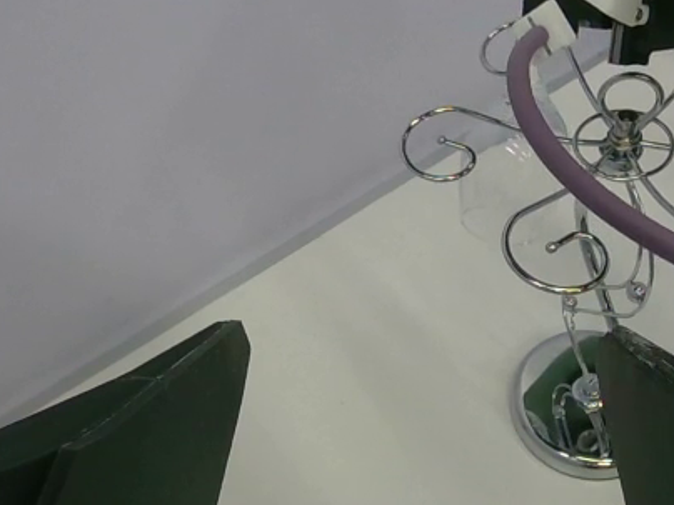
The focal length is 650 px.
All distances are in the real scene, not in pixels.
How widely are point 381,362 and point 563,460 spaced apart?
207 mm

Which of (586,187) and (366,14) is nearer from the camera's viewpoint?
(586,187)

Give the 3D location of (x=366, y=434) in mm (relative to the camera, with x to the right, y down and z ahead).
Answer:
(29, 175, 625)

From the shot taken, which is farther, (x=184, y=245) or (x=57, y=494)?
(x=184, y=245)

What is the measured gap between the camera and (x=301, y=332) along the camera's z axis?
722mm

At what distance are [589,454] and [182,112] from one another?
0.502m

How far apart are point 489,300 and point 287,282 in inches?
9.33

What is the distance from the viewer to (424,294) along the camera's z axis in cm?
71.9

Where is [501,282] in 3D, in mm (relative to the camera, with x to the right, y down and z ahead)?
(182, 33, 705)

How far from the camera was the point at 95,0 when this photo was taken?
57.0cm

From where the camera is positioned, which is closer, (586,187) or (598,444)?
(586,187)

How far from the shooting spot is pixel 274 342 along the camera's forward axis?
722 millimetres

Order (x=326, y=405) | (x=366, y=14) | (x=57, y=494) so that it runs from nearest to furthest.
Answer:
(x=57, y=494) → (x=326, y=405) → (x=366, y=14)

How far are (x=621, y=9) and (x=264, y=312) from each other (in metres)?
0.564

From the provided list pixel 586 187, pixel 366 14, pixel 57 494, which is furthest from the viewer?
pixel 366 14

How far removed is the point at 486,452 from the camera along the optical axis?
58.5 centimetres

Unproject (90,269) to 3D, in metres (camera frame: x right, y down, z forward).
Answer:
(-0.256, 0.018, 0.715)

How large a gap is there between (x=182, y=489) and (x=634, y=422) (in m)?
0.083

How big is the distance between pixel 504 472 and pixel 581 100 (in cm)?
54.4

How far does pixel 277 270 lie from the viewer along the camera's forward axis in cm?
79.1

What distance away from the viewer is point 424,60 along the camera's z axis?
2.592 ft

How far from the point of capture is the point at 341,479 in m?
0.602

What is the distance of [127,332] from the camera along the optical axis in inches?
30.72
